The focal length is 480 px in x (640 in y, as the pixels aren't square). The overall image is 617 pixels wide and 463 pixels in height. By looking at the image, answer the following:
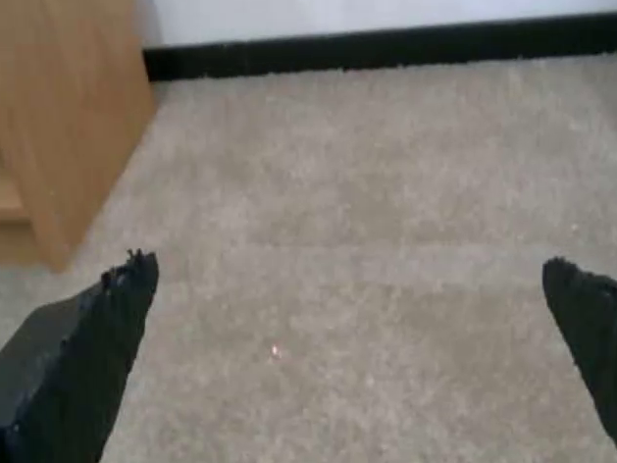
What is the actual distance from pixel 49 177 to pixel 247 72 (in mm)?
395

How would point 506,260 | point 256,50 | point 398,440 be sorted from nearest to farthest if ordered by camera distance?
point 398,440, point 506,260, point 256,50

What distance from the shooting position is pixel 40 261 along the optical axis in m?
0.58

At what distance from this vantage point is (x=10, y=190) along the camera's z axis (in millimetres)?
558

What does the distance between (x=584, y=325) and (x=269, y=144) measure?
625 mm

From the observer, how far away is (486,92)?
0.75 meters

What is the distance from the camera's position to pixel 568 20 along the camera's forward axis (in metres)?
0.77

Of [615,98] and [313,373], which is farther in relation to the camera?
[615,98]

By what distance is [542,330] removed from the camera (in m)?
0.44

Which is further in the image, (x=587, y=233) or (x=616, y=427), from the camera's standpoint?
(x=587, y=233)

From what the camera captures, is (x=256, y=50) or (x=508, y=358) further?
(x=256, y=50)

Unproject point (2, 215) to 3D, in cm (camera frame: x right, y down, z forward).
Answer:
(-34.8, -1.3, 54.4)

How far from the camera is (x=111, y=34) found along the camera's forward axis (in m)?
0.70

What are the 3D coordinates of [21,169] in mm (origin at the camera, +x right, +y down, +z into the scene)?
(-308, -49, 516)

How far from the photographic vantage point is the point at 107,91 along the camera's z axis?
68.0cm

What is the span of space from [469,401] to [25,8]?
1.798ft

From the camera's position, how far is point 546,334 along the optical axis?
1.427 feet

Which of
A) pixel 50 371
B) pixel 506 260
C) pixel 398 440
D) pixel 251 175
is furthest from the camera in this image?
pixel 251 175

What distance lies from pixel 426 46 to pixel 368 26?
0.10 metres

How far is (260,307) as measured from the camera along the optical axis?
495 mm

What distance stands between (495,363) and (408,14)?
1.691 feet

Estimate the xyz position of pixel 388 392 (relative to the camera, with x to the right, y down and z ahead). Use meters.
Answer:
(0.071, 0.107, 0.411)

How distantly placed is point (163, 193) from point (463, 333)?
1.364 ft
